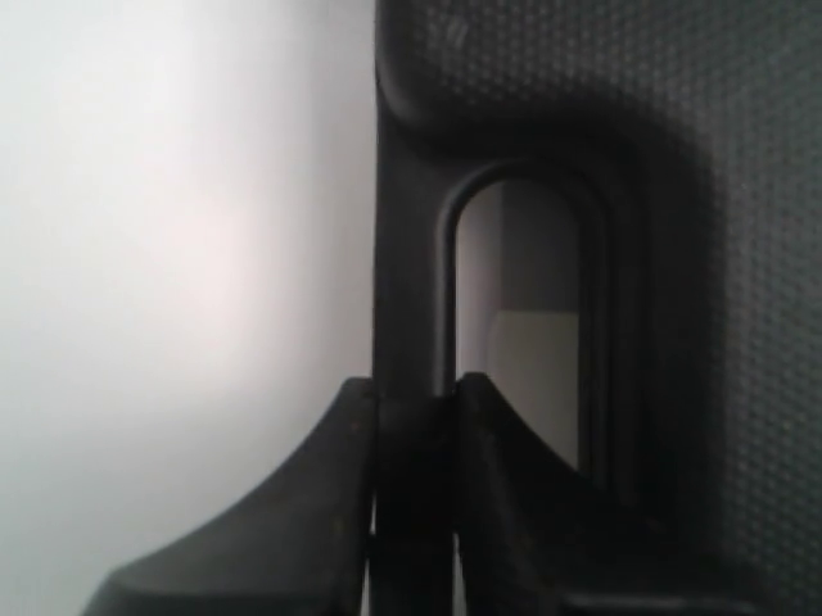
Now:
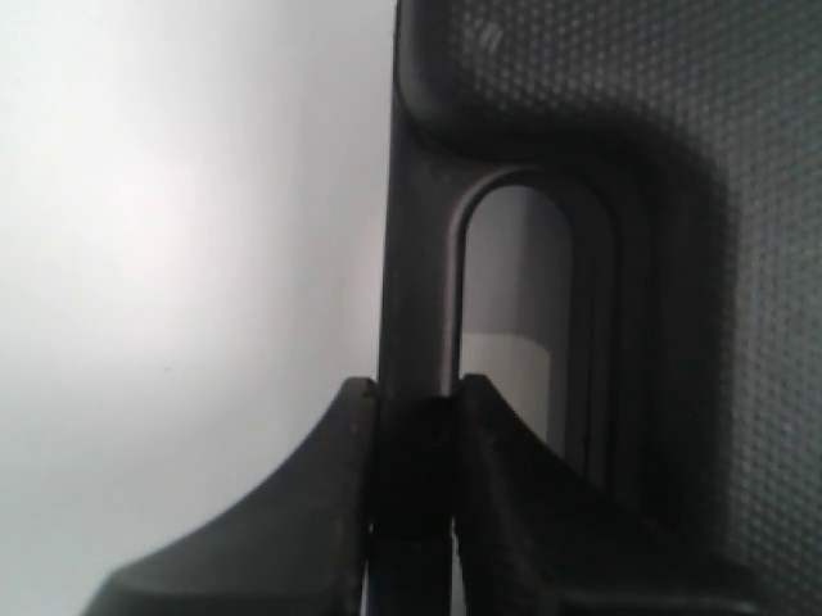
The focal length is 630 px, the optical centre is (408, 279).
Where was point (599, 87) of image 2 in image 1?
moved
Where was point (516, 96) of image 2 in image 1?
moved
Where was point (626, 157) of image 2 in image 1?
moved
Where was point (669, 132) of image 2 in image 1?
moved
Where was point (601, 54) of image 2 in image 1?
moved
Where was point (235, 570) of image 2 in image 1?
on the gripper
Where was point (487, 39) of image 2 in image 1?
moved
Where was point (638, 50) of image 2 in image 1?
moved
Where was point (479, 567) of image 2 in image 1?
on the gripper
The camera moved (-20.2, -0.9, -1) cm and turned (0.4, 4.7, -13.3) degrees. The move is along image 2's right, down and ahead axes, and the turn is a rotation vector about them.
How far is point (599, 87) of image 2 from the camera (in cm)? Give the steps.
Match in image 1: it moved, so can't triangulate
Depth ≈ 8.8 cm
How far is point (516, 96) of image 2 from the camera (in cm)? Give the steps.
Match in image 1: it moved, so can't triangulate
Depth ≈ 8.9 cm
